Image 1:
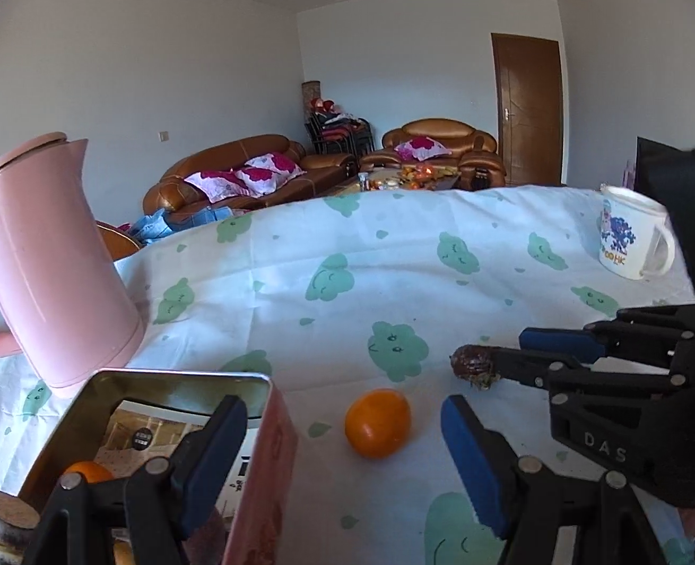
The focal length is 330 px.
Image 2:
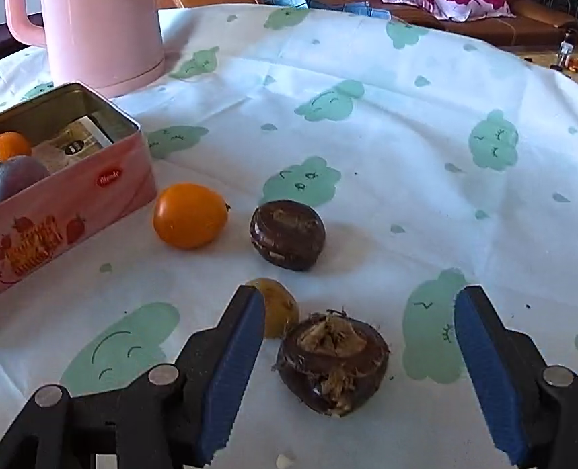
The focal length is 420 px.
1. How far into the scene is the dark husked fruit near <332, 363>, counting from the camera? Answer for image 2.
0.15 m.
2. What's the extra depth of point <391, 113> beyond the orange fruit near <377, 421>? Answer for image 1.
3.72 m.
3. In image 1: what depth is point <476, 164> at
2.96 m.
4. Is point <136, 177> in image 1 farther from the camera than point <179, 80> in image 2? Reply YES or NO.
YES.
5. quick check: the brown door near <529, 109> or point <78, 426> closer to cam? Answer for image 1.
Point <78, 426>.
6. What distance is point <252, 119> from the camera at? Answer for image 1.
3.24 m.
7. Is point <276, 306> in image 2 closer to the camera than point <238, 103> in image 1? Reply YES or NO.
YES.
